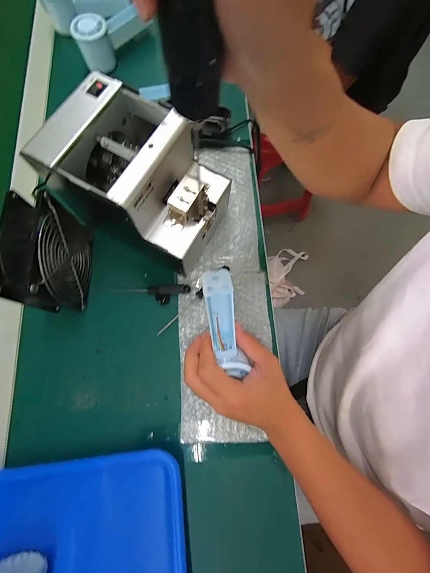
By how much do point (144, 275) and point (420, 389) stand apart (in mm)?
343

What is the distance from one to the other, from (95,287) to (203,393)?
8.31 inches

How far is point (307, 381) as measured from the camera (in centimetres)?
45.2

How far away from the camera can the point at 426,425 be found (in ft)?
0.789

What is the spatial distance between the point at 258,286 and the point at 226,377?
14.9 cm

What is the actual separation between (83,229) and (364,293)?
1.138 m

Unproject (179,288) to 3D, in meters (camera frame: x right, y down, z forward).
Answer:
(-0.048, 0.002, 0.359)

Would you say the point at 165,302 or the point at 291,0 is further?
the point at 165,302

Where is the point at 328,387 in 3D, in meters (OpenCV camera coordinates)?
(0.172, 0.154, 0.395)

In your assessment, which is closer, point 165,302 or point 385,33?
point 165,302

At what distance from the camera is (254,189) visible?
409 millimetres

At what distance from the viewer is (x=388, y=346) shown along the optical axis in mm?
290

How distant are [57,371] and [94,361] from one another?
0.157ft

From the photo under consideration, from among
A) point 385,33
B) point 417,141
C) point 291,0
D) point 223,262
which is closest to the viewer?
point 291,0

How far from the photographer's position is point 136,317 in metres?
0.361

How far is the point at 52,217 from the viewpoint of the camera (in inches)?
11.38

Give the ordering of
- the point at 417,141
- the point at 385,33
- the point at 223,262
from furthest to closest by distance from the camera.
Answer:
the point at 385,33
the point at 223,262
the point at 417,141

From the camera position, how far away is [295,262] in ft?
3.748

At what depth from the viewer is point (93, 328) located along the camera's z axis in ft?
1.166

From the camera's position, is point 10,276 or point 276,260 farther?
point 276,260

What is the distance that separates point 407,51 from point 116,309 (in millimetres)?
808

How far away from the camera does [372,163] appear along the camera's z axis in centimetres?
28.0

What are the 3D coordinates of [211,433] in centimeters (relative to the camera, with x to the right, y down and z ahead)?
(-0.4, 18.2, 32.1)
